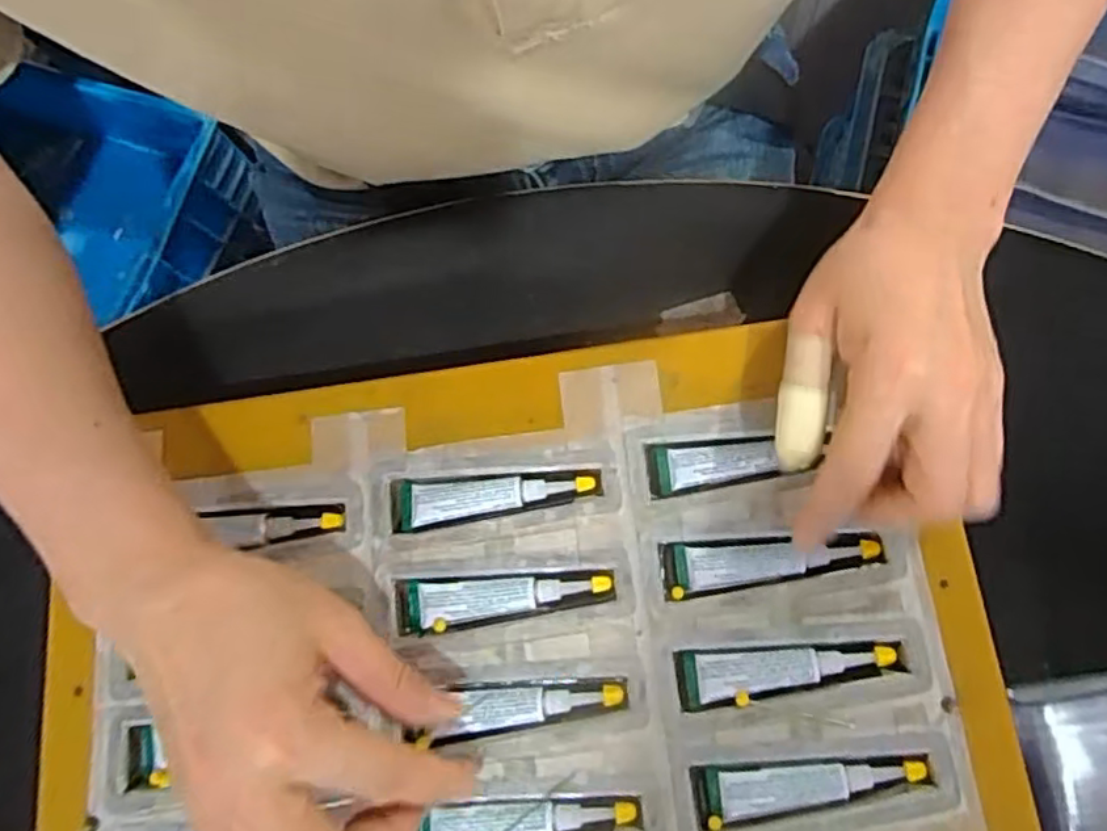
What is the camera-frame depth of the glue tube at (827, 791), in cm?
30.8
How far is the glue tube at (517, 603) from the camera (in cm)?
33.1
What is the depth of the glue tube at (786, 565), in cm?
32.7
